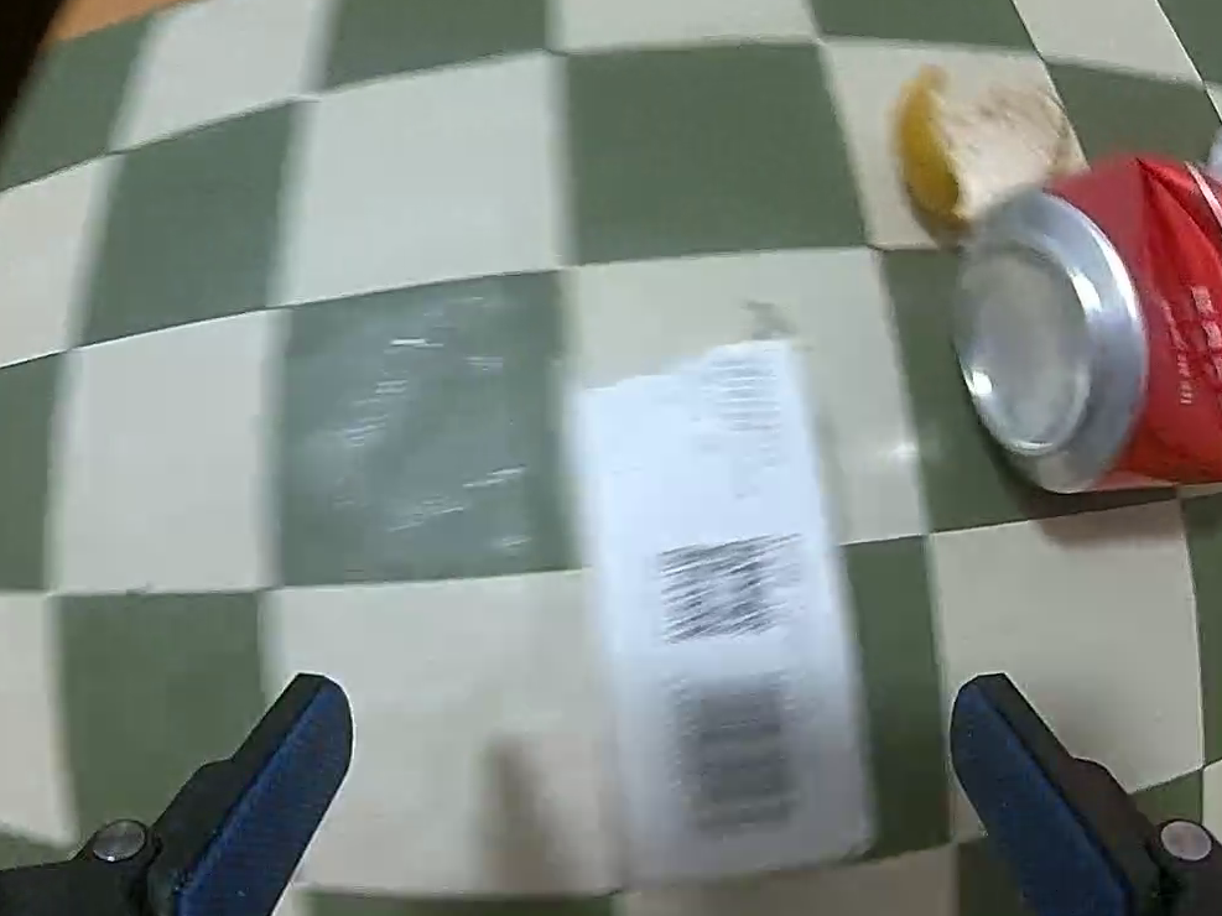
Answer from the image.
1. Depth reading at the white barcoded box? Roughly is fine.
0.13 meters
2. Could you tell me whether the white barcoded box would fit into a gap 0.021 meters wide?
no
